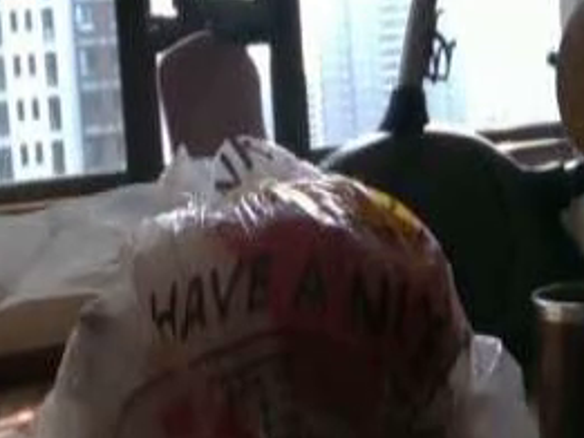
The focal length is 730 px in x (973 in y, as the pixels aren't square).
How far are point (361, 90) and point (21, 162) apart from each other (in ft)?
4.57

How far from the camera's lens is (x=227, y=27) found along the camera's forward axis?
9.549 ft

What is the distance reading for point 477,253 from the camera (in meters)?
2.13

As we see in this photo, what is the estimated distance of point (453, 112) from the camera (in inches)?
123.45

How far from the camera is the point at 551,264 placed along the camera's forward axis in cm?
217.9

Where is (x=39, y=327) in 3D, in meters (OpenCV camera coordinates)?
(-0.868, 0.280, 2.463)

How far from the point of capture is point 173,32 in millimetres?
2838

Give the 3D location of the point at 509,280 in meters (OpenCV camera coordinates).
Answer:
(0.634, 0.137, 2.152)

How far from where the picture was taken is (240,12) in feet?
9.60

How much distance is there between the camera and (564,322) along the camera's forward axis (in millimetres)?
1417

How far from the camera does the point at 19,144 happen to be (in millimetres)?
2679

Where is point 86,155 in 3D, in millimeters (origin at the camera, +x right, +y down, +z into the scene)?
(-787, -181, 2758)

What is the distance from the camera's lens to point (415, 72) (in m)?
2.11
